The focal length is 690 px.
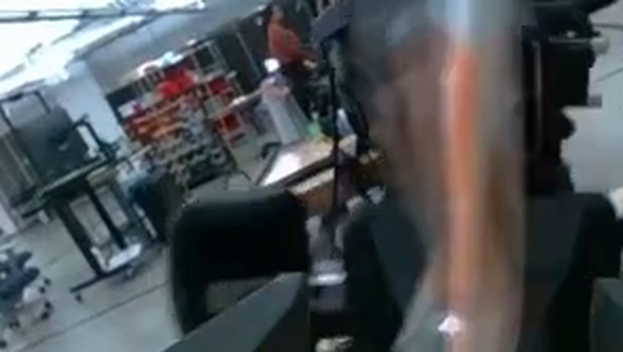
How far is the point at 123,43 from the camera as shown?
5255 millimetres

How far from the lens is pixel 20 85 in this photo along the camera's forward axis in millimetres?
5253

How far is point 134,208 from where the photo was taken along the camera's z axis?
5.651 metres

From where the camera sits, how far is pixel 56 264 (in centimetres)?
573.1

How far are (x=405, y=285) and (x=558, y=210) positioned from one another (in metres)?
0.047

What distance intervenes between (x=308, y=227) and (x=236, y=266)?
26mm

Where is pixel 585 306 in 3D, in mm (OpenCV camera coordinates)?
(72, 34, 172)

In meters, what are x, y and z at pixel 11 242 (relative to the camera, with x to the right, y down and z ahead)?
(-2.291, 0.523, 5.573)

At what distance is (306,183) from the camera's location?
1797 mm

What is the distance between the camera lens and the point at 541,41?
0.650 ft

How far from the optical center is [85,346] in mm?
4635

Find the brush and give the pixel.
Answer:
[448, 177]

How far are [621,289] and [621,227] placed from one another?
97 millimetres

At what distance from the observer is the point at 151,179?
219.48 inches
